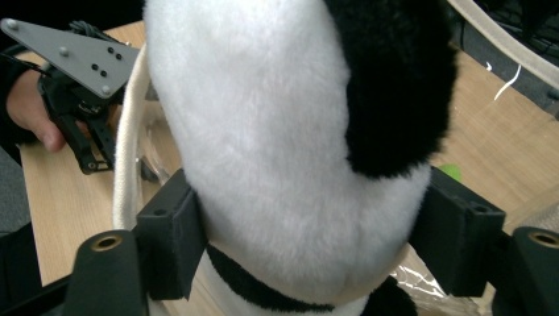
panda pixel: (277, 144)
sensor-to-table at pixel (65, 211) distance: 28.7 cm
